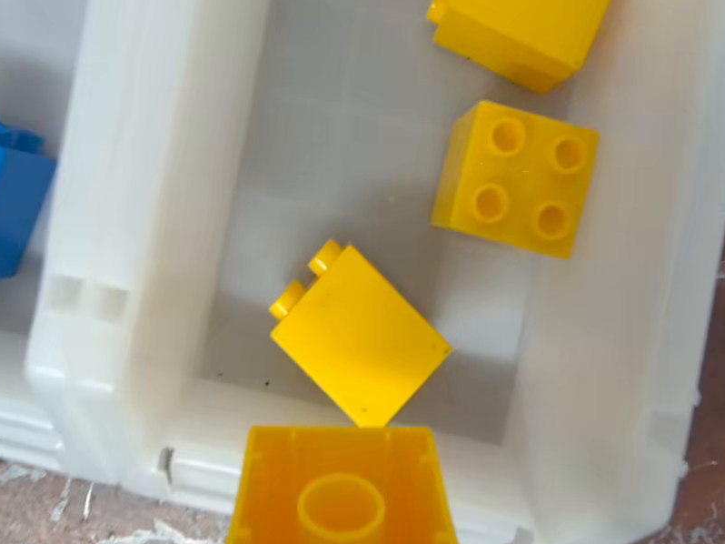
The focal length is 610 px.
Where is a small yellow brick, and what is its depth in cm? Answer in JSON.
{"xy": [521, 161], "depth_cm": 15.7}
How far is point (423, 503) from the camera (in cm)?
9.0
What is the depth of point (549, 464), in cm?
15.7
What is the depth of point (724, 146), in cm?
12.0
